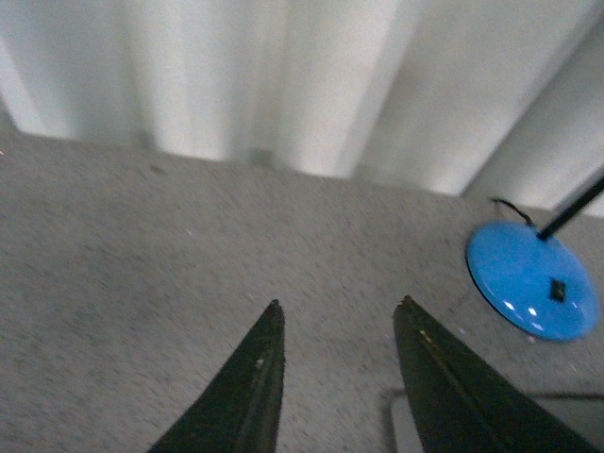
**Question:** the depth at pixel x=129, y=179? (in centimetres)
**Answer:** about 36.5 cm

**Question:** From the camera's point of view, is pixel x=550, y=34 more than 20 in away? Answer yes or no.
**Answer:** no

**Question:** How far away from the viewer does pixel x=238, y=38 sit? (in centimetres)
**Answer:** about 31.8 cm

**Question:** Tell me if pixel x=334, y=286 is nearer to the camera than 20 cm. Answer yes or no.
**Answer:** no

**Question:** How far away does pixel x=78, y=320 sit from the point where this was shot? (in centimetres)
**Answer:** about 26.9 cm

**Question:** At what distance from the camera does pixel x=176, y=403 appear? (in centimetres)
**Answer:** about 25.0 cm

